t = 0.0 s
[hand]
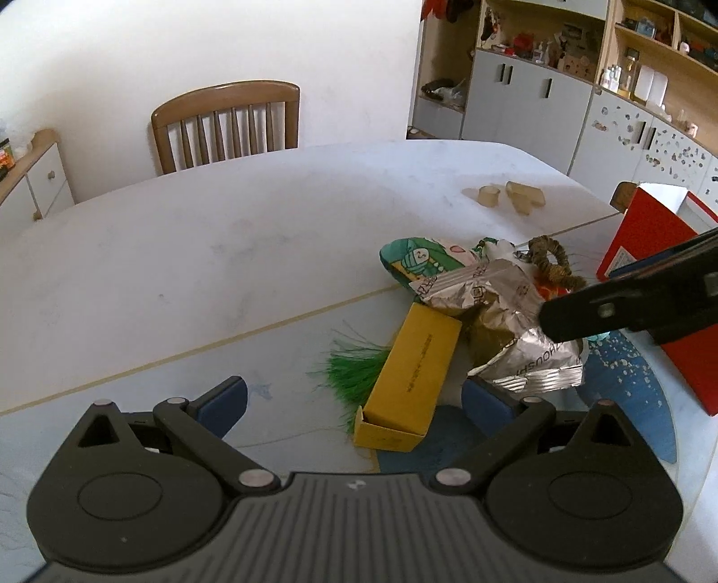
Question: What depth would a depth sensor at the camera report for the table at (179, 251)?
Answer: 25.9cm

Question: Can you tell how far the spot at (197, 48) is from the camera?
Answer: 68.6cm

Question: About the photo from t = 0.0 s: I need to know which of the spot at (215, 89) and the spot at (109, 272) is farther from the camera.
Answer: the spot at (215, 89)

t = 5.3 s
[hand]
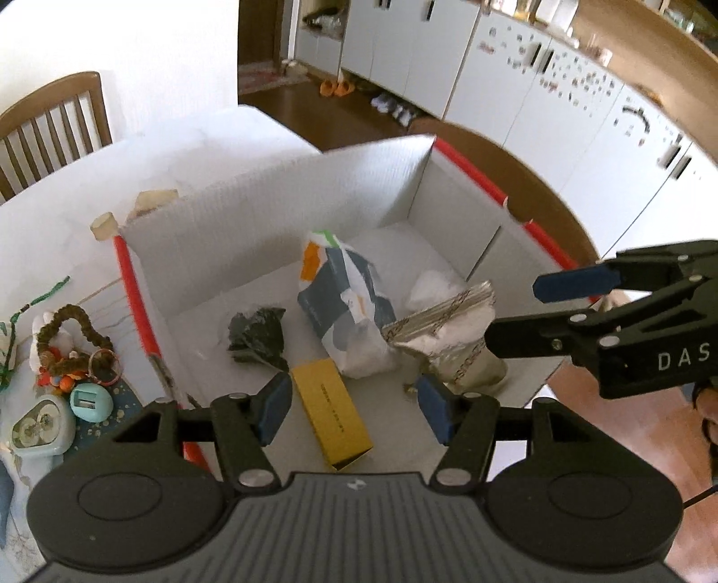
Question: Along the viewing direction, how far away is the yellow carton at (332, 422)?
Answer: 20.3cm

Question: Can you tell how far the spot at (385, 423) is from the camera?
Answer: 23.7cm

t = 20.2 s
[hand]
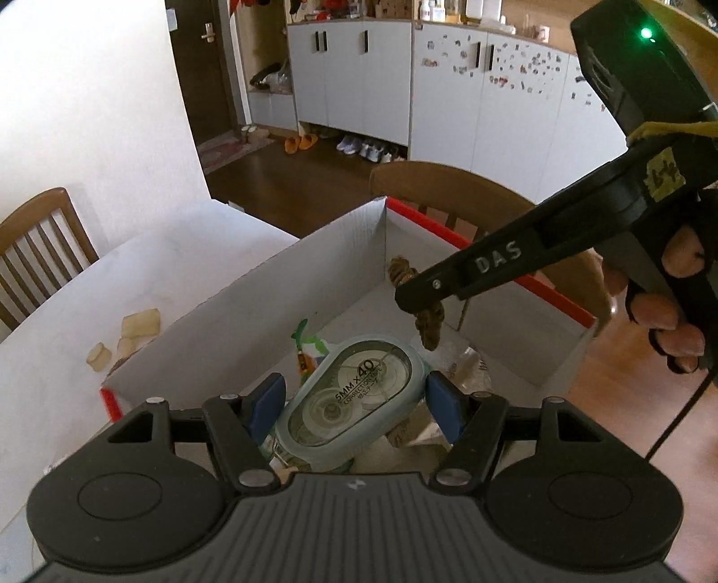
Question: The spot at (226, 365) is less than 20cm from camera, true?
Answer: no

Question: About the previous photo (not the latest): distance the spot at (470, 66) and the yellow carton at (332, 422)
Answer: 189.7cm

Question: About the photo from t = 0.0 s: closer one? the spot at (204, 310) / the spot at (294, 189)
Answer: the spot at (204, 310)

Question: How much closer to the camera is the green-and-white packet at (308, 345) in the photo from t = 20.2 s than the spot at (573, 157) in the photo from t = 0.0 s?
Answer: 136.6cm

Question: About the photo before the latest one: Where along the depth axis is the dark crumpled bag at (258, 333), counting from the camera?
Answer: 24.0cm

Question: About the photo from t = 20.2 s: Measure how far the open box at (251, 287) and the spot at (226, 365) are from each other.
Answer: 7.0cm

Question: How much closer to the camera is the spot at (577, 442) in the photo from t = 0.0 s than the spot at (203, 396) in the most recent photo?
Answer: 18.5cm

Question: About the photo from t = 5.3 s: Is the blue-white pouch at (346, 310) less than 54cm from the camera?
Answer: yes

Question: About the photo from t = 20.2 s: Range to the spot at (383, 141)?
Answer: 203.5cm

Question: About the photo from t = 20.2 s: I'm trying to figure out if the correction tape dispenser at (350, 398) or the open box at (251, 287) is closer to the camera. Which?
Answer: the correction tape dispenser

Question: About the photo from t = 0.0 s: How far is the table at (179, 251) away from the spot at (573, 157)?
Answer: 217.8cm

